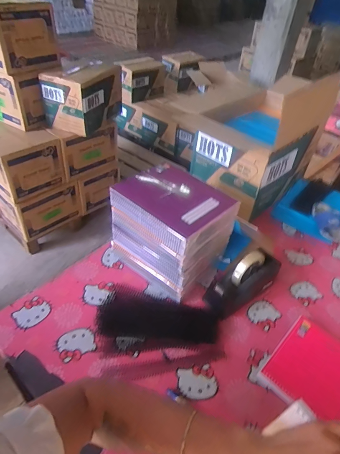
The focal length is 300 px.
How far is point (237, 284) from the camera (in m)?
0.744
